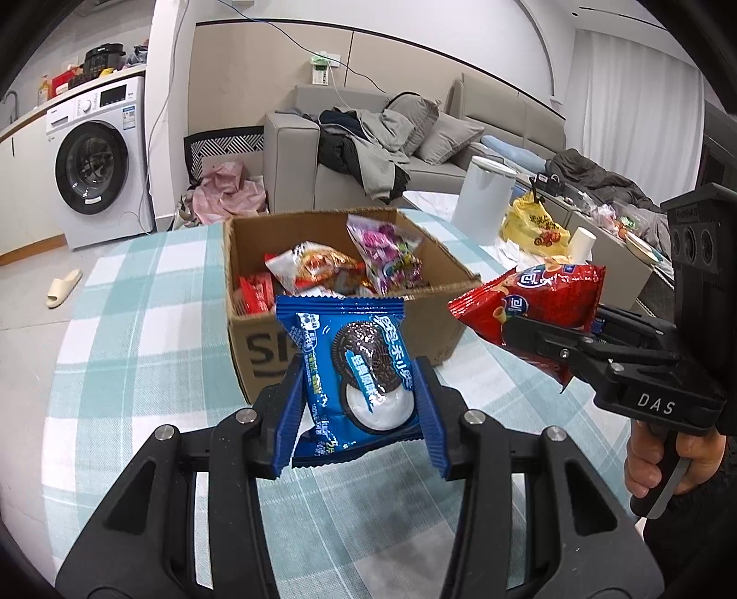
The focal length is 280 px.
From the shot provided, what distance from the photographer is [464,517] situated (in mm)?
44

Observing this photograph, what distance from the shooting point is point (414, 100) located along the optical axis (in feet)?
5.64

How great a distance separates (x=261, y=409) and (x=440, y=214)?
1.02 meters

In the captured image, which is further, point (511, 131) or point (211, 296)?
point (511, 131)

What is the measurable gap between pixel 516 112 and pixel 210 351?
3.61 meters

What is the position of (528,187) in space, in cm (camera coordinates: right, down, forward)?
(94.4, -56.0, 132.6)

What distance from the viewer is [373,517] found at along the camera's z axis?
18.6 centimetres

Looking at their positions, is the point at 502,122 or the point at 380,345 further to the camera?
the point at 502,122

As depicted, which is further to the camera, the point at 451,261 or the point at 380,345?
the point at 451,261

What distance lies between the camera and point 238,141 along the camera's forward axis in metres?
1.88

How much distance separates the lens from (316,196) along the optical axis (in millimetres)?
1393

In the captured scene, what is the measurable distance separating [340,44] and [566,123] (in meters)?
3.47

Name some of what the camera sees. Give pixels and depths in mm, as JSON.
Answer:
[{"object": "orange-red snack bag", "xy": [313, 267], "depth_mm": 302}, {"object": "cardboard box", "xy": [431, 324], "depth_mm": 268}, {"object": "purple candy bag", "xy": [387, 254], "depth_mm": 279}, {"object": "worktop", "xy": [137, 322], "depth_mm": 304}, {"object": "blue cookie packet", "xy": [352, 373], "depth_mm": 115}, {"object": "red cone-snack bag", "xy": [534, 300], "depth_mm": 152}]

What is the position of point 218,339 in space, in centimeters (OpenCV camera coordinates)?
(-17.8, 6.6, 31.6)

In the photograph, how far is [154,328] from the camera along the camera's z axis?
304 mm

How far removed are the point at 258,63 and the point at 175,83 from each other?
0.87 metres

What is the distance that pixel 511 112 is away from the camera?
243.9 cm

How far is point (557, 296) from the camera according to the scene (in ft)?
0.47
